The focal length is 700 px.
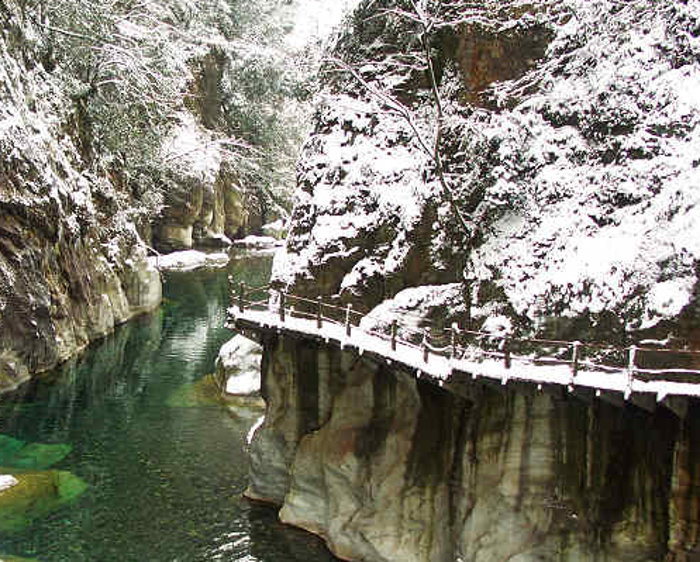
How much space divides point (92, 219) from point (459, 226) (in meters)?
22.7

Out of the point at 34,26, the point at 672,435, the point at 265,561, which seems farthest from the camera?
the point at 34,26

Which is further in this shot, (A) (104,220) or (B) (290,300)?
(A) (104,220)

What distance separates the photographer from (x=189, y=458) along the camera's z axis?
2104 centimetres

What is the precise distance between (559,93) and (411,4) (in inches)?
206

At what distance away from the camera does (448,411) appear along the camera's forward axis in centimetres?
1546

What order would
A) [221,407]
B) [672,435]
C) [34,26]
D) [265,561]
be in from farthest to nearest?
[34,26] > [221,407] > [265,561] > [672,435]

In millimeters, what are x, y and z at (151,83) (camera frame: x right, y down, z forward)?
(-10774, -10551, 36845)

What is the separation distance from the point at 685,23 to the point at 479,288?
620 cm

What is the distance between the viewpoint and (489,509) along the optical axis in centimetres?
1440

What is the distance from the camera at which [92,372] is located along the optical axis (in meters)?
29.1

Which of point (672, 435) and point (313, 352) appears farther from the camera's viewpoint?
point (313, 352)

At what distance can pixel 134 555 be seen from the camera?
15.6 m

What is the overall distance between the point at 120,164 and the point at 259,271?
15.2 m

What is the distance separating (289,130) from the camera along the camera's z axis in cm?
5814

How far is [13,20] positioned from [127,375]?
53.9ft

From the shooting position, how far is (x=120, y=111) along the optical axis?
36.7 m

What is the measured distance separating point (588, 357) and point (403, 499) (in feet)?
16.5

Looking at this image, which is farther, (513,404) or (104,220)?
(104,220)

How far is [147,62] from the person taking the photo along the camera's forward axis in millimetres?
35960

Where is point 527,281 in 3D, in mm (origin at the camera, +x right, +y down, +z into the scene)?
(3494, 58, 15333)

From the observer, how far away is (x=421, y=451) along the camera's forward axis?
51.9 feet

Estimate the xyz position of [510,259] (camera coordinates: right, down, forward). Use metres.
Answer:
(3.25, -0.39, 15.78)
